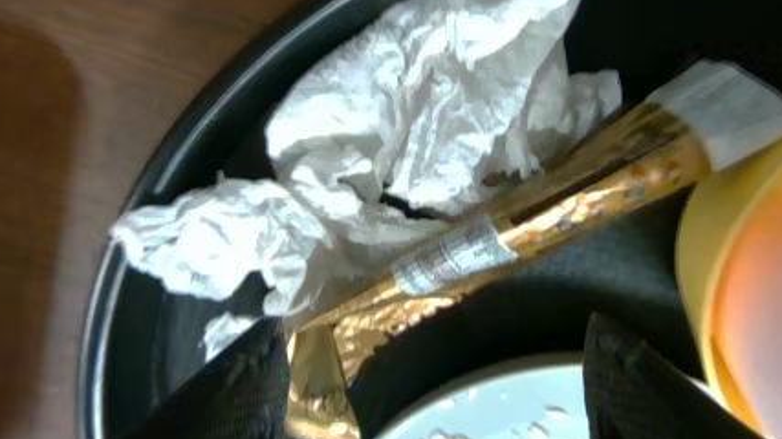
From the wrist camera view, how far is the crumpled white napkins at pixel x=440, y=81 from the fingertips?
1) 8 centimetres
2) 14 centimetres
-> 1)
